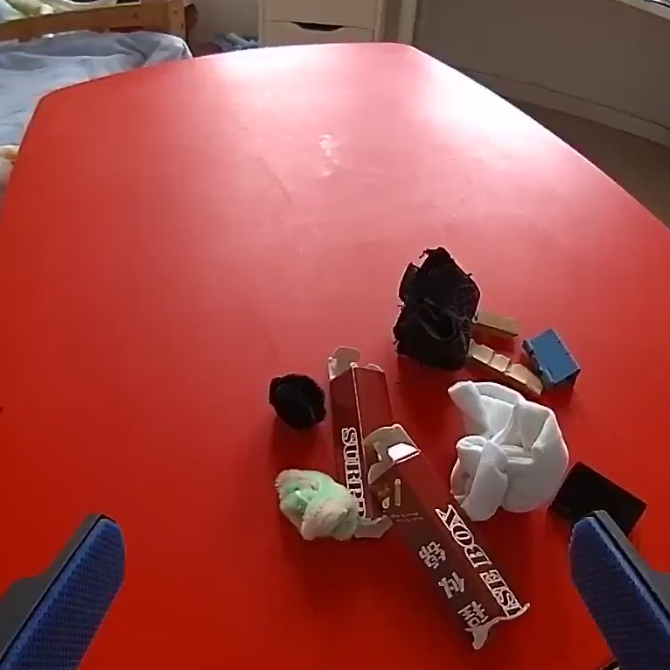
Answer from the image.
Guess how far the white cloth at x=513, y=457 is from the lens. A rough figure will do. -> About 0.20 metres.
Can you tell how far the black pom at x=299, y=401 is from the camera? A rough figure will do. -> About 0.23 metres.
